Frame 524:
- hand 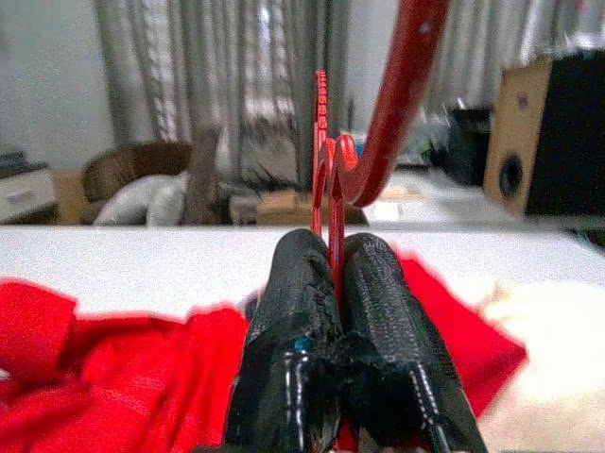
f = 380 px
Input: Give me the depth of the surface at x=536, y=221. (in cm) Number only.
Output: 86.1
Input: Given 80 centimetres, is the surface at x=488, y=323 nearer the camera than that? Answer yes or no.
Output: Yes.
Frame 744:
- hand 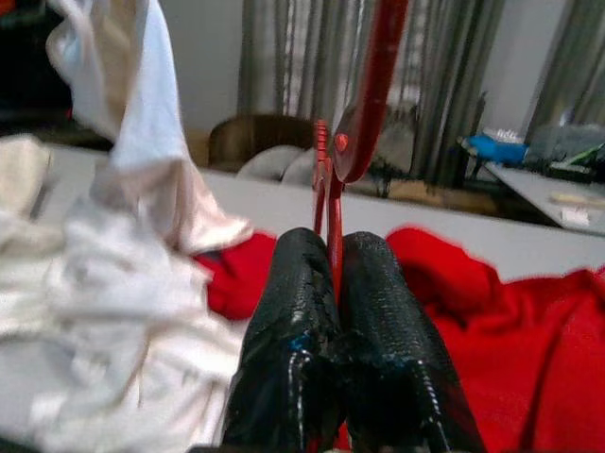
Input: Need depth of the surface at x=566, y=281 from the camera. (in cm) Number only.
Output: 32.8
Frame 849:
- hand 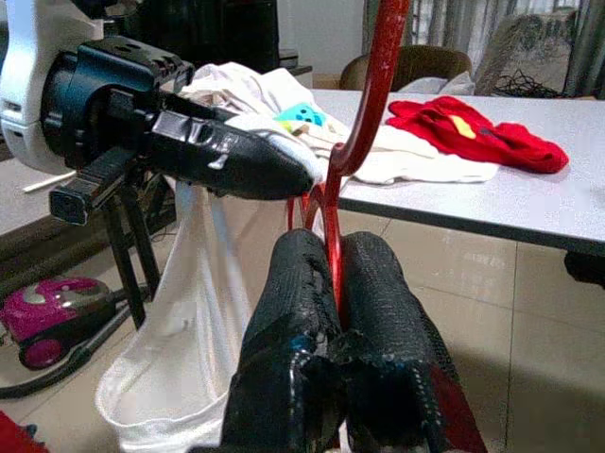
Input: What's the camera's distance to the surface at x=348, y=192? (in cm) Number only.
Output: 45.0
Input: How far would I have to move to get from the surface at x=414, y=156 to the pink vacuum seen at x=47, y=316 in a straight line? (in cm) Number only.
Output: 107.2
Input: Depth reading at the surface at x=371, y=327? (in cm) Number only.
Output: 6.3
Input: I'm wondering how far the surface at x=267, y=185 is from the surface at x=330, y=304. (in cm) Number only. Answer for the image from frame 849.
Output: 9.3
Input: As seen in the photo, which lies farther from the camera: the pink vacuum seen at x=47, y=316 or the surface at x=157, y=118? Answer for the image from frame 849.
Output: pink vacuum seen at x=47, y=316
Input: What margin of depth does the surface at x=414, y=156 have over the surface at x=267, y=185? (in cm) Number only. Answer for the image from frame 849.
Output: 35.8
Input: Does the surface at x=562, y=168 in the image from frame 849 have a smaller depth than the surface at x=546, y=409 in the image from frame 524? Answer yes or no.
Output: No.
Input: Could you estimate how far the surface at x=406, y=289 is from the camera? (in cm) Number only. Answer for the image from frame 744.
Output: 7.1
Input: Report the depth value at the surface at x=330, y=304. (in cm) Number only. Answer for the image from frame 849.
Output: 6.6
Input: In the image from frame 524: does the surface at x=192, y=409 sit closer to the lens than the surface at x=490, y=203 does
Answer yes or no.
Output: Yes.
